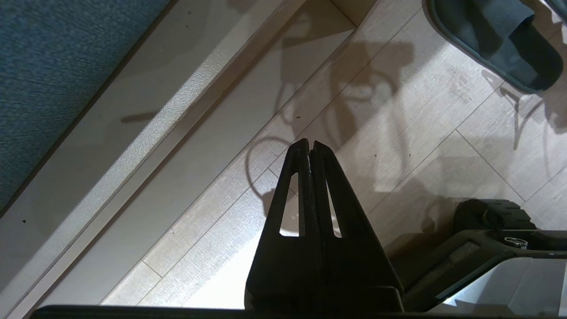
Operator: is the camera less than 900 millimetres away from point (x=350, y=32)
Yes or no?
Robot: Yes.
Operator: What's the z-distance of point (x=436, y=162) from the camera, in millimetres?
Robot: About 531 millimetres.
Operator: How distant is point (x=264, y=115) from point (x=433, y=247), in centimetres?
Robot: About 41.4 centimetres.
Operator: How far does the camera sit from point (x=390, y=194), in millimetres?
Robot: About 542 millimetres.
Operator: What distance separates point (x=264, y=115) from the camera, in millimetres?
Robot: About 448 millimetres.
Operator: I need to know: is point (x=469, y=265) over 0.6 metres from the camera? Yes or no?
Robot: No.
